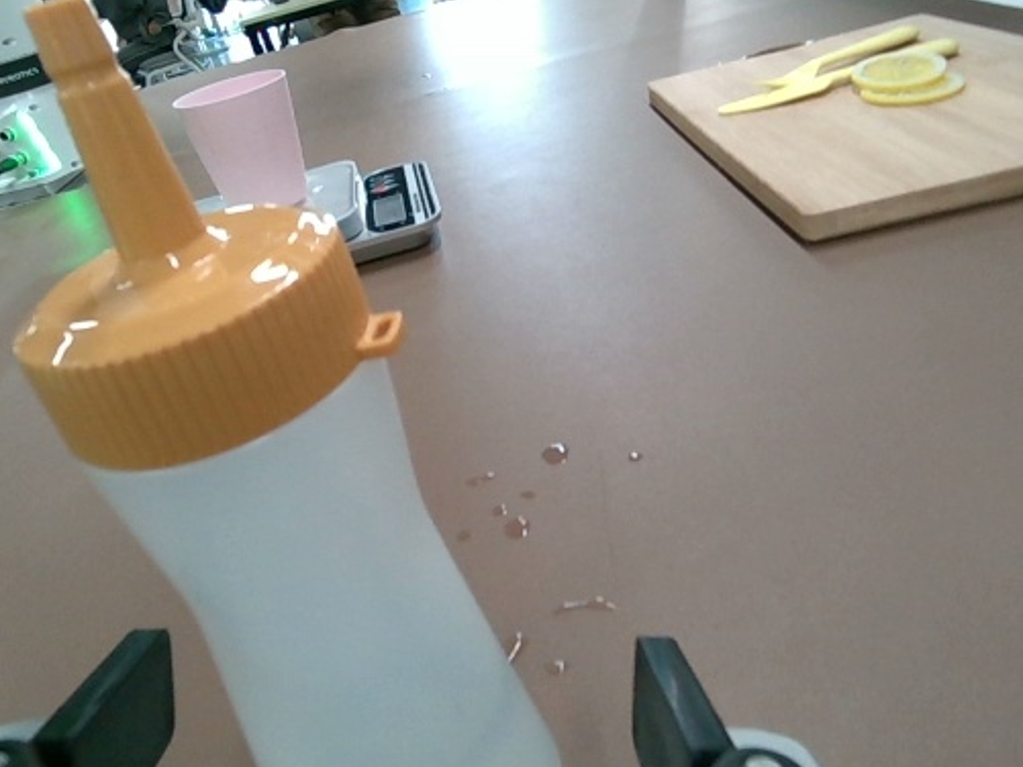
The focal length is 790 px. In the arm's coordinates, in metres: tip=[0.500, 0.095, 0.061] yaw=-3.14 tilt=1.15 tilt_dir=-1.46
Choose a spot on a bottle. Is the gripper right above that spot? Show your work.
Bottle: pixel (295, 549)
Where the gripper would land: (410, 654)
Error right in the picture ≈ -0.003 m
Error up in the picture ≈ -0.019 m (measured parallel to the ground, though from here the point appears above the landing spot)
Picture right, in the arm's axes = (cos(yaw), sin(yaw)) = (cos(-3.14), sin(-3.14)) = (-1.000, -0.002)
Picture up, in the arm's axes = (-sin(yaw), cos(yaw)) = (0.002, -1.000)
Move = error right × picture right + error up × picture up = -0.003 × (-1.000, -0.002) + (-0.019) × (0.002, -1.000) = (0.003, 0.019) m
Target = tip + move = (0.500, 0.095) + (0.003, 0.019) = (0.503, 0.114) m
Length of the move = √(0.003² + 0.019²) = 0.019 m
Lined up (within 0.02 m)? 0.019 < 0.02, so yes
